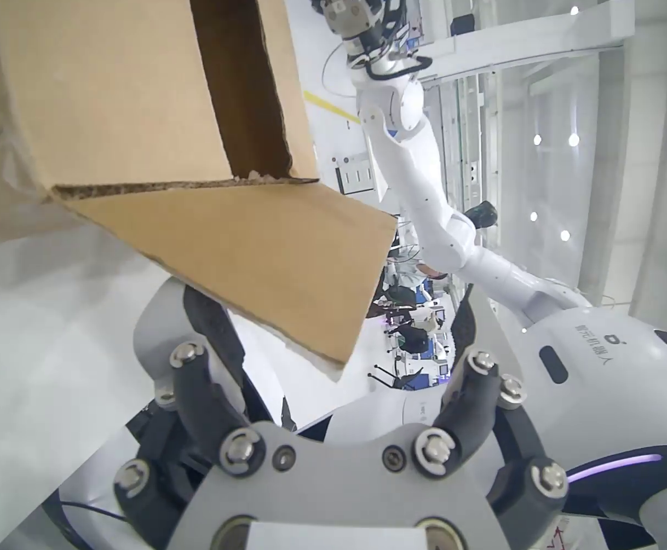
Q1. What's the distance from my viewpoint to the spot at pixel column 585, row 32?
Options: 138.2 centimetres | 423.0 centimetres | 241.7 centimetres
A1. 423.0 centimetres

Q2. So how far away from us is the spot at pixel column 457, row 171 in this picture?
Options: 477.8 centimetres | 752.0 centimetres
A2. 752.0 centimetres

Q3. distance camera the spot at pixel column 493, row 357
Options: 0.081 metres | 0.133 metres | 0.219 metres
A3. 0.081 metres

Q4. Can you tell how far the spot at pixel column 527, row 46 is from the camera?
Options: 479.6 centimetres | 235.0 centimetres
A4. 479.6 centimetres

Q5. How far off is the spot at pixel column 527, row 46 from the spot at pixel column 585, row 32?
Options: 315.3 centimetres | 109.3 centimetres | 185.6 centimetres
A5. 109.3 centimetres

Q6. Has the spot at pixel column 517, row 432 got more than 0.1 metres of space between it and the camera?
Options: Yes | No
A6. No

